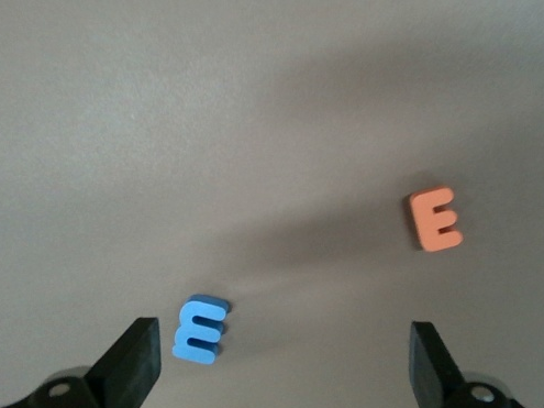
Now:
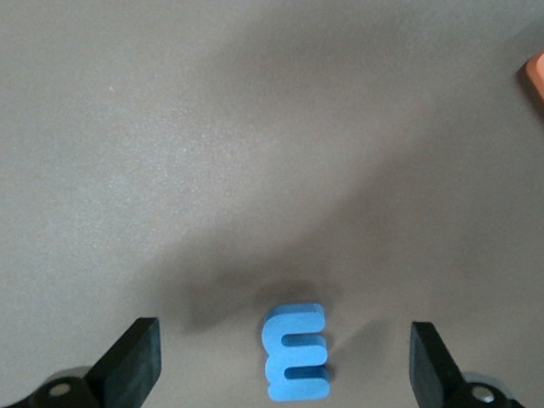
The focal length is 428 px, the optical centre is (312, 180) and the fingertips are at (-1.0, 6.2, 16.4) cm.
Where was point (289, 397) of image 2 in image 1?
[185, 357]
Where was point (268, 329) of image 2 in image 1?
[186, 308]
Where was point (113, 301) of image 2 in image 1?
[89, 256]
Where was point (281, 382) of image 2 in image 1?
[183, 345]
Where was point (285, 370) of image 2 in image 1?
[188, 338]
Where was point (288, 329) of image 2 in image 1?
[199, 312]
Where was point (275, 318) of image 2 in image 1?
[193, 302]
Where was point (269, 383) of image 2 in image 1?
[175, 343]
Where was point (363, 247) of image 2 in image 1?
[267, 275]
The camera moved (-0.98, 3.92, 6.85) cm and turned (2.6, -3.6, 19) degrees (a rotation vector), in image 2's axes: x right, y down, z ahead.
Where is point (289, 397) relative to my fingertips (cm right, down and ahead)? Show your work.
Match in image 1: (185, 357)
Lens distortion: small, but the point shifts too little to triangulate reliably
Depth ≈ 16.4 cm
Right of the camera = (x − centre x) × depth ÷ focal length = (289 − 312) × 16.4 ÷ 428 = -0.9 cm
Down from the camera = (y − centre y) × depth ÷ focal length = (397 − 180) × 16.4 ÷ 428 = 8.3 cm
From the fingertips = (right, down, depth) − fingertips = (-0.9, 8.3, 16.4) − (-1.0, 6.2, 16.4) = (0.1, 2.1, 0.0) cm
Would the fingertips close on that exact spot? no
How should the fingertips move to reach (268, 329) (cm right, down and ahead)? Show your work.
Match in image 1: (186, 308)
Lens distortion: small
With the camera's turn undone = (186, 308) rotated by (-2.6, 3.6, -19) degrees = (264, 357)
Shift in y = 357 − 329 = 28 px
Pixels from centre = 357 − 180 = 177 px
Depth = (focal length × move down − pixels from centre × move ahead) ÷ shift = (428 × 3.92 − 177 × 6.85) ÷ 28 = (1677.76 − 1212.45) ÷ 28 = 465.31 ÷ 28 = 16.6 cm
Right of the camera = (x − centre x) × depth ÷ focal length = (268 − 312) × 16.6 ÷ 428 = -1.7 cm
Down from the camera = (y − centre y) × depth ÷ focal length = (329 − 180) × 16.6 ÷ 428 = 5.8 cm
From the fingertips = (right, down, depth) − fingertips = (-1.7, 5.8, 16.6) − (-1.0, 6.2, 16.4) = (-0.7, -0.4, 0.2) cm
Would the fingertips close on that exact spot? yes
